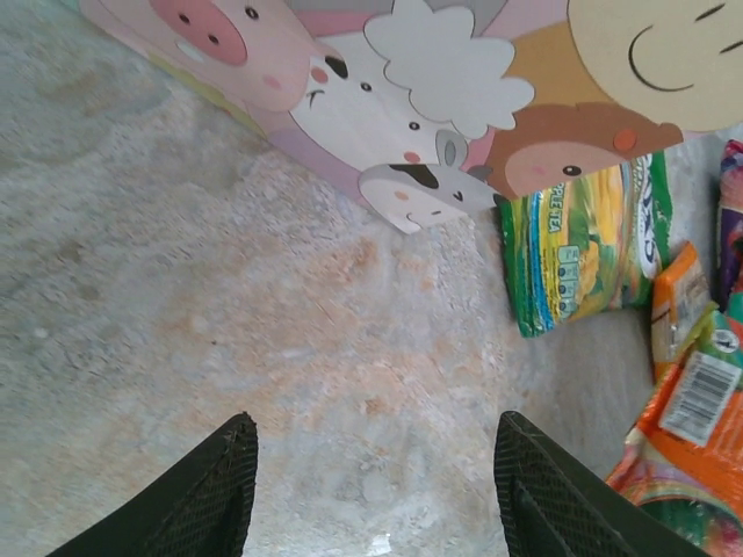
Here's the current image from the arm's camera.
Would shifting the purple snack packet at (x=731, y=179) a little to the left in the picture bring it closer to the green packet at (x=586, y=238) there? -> yes
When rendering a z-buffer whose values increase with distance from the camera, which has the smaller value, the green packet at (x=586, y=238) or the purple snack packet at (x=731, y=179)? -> the green packet
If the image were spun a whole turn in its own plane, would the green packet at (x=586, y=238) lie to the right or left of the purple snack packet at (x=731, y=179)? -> left
